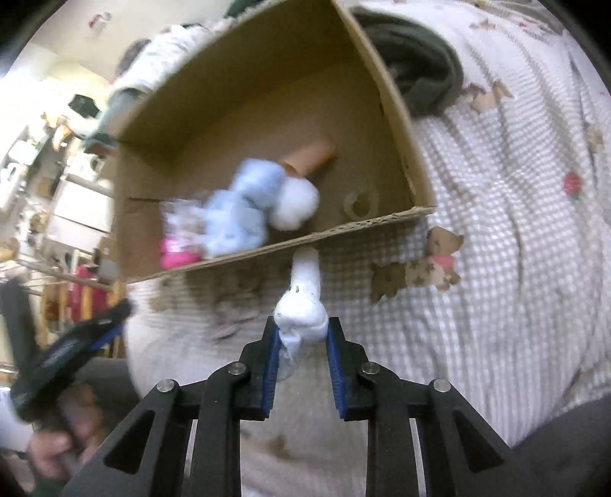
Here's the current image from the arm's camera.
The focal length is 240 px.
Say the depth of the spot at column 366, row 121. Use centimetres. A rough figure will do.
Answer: About 17 centimetres from the camera.
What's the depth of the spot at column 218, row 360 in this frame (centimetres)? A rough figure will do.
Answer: Depth: 20 centimetres.
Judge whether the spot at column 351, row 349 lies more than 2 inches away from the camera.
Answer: Yes.
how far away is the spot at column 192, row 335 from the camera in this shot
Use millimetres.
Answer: Maybe 231 millimetres.
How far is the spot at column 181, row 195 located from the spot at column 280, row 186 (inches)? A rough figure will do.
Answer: That's roughly 8 inches.
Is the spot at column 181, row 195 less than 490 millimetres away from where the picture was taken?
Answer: Yes.
